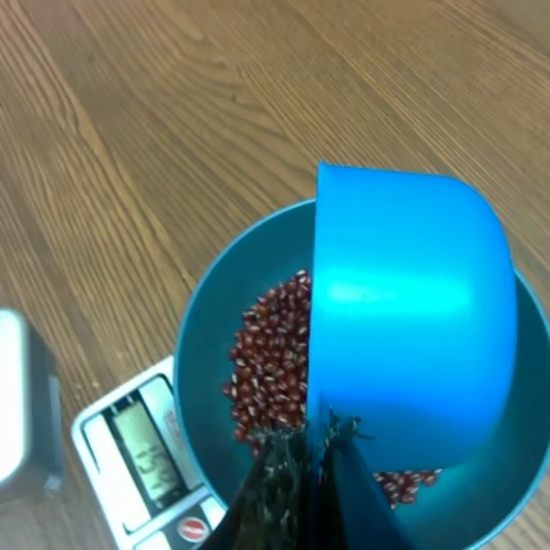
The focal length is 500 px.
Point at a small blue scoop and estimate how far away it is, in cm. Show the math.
Pixel: (413, 318)
Opposite edges: (312, 316), (515, 324)
Apparent size = √((515 - 312)² + (324 - 316)²) = 203 px
Physical size ≈ 4.3 cm
Distance = focal length · physical size / apparent size = 500 · 4.3 / 203 = 10.6 cm
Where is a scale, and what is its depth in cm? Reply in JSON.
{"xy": [162, 511], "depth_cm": 26.2}
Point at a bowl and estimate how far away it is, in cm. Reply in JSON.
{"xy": [465, 509], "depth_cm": 21.5}
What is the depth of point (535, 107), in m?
0.419
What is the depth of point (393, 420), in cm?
10.1
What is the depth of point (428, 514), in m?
0.231
